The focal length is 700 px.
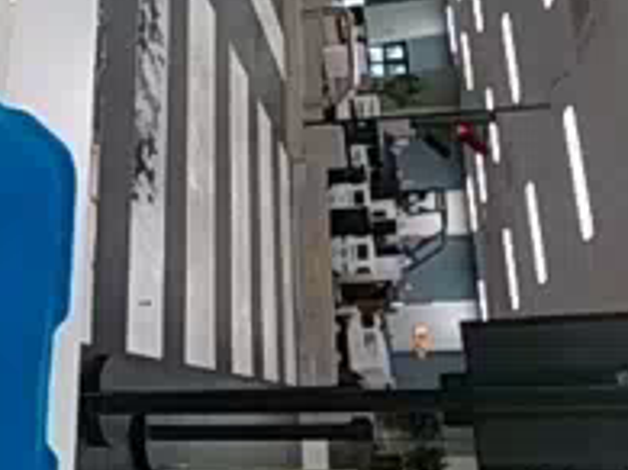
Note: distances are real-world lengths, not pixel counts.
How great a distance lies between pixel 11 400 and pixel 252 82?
5.205 metres

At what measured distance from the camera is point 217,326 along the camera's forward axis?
3964 millimetres

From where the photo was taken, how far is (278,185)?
6395 mm

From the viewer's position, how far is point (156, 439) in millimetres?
2759

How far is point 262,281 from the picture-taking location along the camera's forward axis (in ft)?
17.362

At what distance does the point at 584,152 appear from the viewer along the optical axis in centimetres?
665.9

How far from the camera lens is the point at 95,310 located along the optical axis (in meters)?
2.388

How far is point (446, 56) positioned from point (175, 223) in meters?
6.662

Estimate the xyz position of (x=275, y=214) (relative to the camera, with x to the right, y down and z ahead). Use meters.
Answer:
(-0.353, -0.185, 6.043)

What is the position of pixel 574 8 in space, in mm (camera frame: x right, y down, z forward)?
(2195, -1957, 6275)

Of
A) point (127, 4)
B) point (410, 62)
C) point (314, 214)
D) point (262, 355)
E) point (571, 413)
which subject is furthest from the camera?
point (410, 62)

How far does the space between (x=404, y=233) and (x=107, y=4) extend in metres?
7.905

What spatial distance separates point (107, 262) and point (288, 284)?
13.476 feet

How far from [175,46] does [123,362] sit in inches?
67.46

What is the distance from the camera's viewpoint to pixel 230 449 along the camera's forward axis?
159.43 inches

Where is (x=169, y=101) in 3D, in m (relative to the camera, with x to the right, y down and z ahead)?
(-0.719, -0.661, 3.362)

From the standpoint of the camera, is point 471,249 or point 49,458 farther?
point 471,249

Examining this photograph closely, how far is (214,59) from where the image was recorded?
4306 millimetres

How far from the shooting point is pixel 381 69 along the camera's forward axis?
364.90 inches

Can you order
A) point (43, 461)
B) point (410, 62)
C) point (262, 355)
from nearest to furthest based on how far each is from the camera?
point (43, 461) < point (262, 355) < point (410, 62)

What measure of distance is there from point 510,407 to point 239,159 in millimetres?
3477

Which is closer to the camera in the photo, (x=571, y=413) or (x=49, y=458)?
(x=49, y=458)

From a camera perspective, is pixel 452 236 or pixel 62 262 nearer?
pixel 62 262
